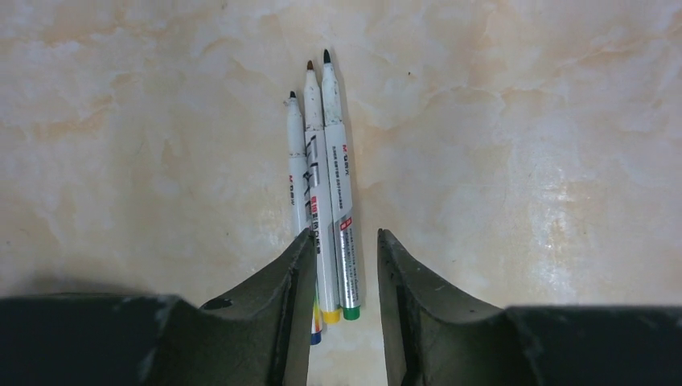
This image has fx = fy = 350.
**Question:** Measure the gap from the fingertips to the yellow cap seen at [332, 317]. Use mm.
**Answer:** approximately 55 mm

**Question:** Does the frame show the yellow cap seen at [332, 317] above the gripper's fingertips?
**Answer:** no

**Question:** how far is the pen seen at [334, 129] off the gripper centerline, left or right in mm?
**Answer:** 6 mm to the left

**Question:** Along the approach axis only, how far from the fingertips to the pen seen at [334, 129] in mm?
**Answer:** approximately 50 mm

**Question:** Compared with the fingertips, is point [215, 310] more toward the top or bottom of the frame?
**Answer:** bottom

